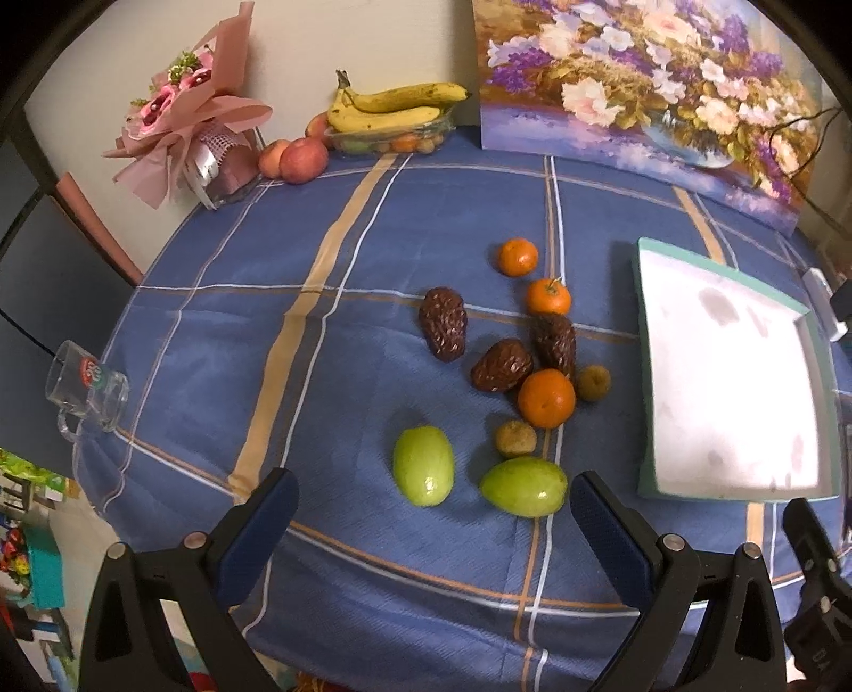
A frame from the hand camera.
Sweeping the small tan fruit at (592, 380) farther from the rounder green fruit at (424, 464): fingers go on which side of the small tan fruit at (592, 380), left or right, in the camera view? left
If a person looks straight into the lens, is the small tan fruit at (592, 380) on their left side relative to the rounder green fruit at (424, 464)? yes
